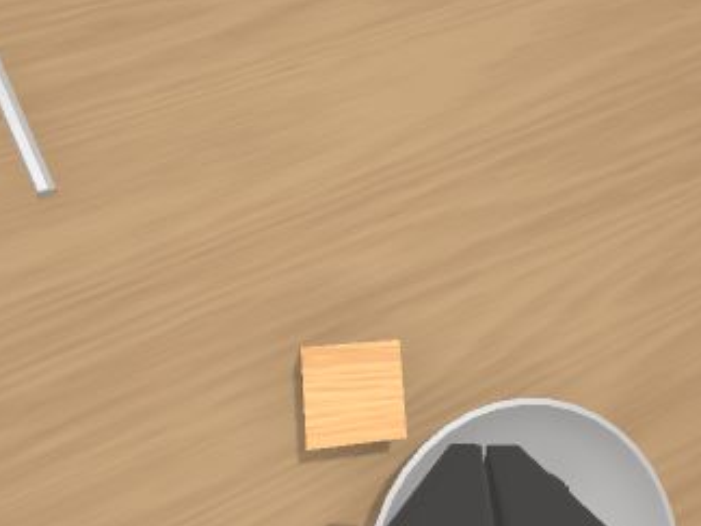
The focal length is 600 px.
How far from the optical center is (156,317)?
30.2 centimetres

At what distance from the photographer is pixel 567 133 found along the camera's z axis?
337mm

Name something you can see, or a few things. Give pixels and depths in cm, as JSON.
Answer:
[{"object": "cube", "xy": [351, 395], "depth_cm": 26.1}]

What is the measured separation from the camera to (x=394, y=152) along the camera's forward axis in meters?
0.326

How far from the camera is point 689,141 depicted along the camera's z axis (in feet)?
1.130

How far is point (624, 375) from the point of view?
0.318m

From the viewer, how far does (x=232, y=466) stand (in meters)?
0.294

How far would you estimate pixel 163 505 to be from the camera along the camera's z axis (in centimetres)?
28.9
